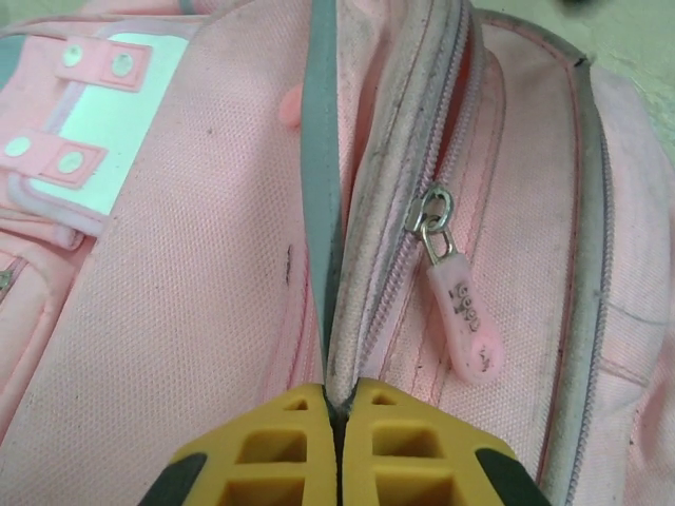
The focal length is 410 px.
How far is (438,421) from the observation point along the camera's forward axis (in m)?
0.07

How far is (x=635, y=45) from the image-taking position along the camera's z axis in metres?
0.28

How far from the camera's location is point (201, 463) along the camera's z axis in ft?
0.20

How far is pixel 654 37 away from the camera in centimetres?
28.1

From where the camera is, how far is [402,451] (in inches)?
2.85

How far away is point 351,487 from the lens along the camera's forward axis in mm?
54

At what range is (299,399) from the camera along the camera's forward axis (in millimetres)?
81

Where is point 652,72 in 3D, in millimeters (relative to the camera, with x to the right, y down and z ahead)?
(211, -120, 272)

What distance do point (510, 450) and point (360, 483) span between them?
2.4 cm

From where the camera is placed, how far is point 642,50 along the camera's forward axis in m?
0.28

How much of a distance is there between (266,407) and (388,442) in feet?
0.08

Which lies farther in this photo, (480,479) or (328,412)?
(328,412)

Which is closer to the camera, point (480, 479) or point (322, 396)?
point (480, 479)

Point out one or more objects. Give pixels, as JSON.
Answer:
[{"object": "backpack", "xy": [169, 316]}]

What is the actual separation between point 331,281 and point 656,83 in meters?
0.30

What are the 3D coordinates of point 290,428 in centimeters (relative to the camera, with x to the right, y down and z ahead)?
(-0.7, 3.0, 7.1)

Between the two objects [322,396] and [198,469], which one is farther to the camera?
[322,396]
